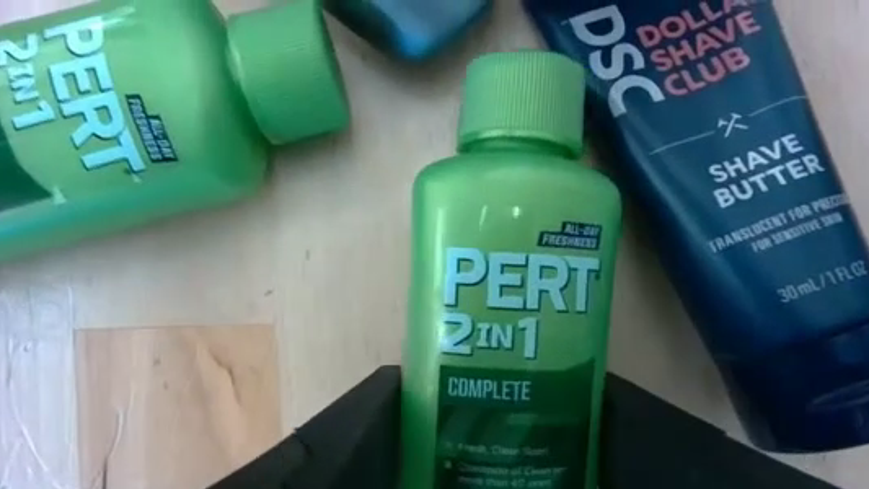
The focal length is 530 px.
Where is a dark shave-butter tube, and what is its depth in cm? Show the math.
Location: (750, 212)
Opposite edges: (656, 246), (829, 156)
Span in pixels = √((829 - 656)² + (246 - 156)²) = 195 px
Actual span ≈ 3.5 cm
Depth = focal length × actual span / span in pixels = 530 × 3.5 / 195 = 9.5 cm
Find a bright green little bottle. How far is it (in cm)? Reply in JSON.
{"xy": [514, 294], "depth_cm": 8.6}
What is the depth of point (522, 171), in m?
0.086
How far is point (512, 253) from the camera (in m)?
0.085
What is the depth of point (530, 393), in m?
0.086
